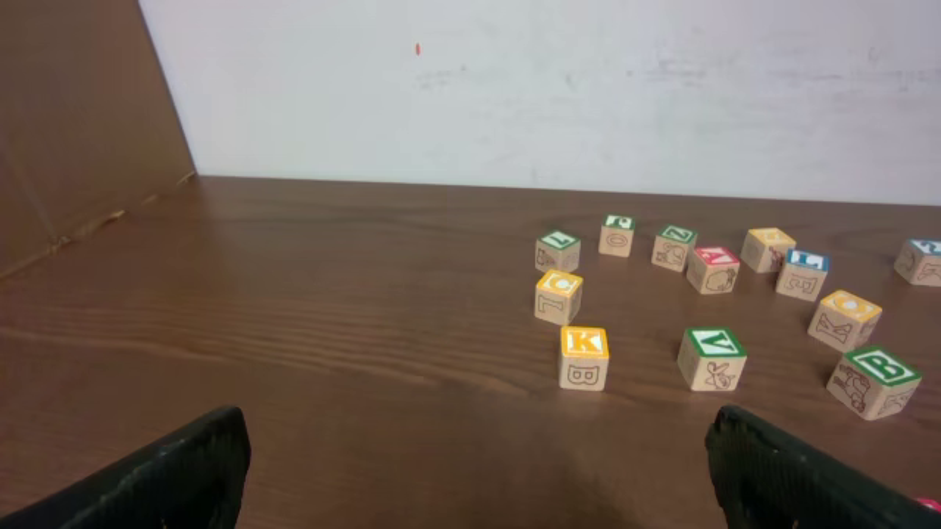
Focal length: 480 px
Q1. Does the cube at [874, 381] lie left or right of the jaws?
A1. right

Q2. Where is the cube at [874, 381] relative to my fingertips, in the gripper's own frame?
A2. right by 241 mm, down by 116 mm, forward by 154 mm

